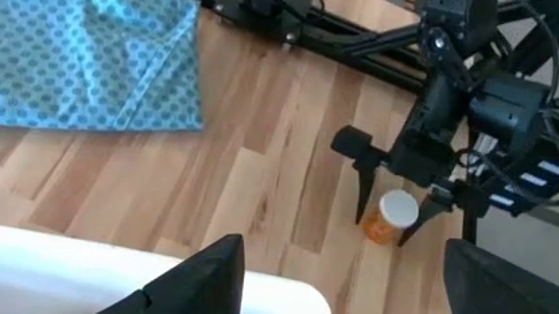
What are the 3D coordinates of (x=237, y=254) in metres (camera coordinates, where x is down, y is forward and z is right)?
(0.021, 0.096, -0.009)

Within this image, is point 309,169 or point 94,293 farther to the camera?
point 309,169

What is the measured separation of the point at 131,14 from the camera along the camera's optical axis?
567 mm

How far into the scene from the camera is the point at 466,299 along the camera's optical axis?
90 millimetres

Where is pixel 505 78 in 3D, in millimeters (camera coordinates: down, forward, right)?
(-79, 431, 230)

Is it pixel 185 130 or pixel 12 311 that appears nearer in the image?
pixel 12 311

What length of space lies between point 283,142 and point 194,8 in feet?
0.698

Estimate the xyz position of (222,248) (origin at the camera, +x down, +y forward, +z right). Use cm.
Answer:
(2.0, 9.7, -1.2)

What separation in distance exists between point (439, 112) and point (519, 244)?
142.6 cm

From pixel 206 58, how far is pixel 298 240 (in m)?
0.284

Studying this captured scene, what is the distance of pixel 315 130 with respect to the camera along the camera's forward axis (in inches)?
23.56

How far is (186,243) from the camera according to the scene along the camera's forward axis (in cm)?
47.9

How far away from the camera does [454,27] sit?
417 millimetres

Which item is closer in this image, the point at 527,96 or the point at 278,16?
the point at 527,96

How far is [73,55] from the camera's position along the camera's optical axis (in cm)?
52.8

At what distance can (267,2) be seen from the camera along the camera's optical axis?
622 mm

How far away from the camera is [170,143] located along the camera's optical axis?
1.761ft

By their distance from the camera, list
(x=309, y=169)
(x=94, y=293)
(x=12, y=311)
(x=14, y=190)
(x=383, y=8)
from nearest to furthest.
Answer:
1. (x=94, y=293)
2. (x=12, y=311)
3. (x=14, y=190)
4. (x=309, y=169)
5. (x=383, y=8)

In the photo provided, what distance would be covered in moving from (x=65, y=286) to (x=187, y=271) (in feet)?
0.864

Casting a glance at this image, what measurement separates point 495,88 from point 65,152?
0.464 meters

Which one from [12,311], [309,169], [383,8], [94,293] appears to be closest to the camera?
[94,293]

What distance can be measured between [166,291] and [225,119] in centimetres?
50.6

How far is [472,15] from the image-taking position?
0.410 metres
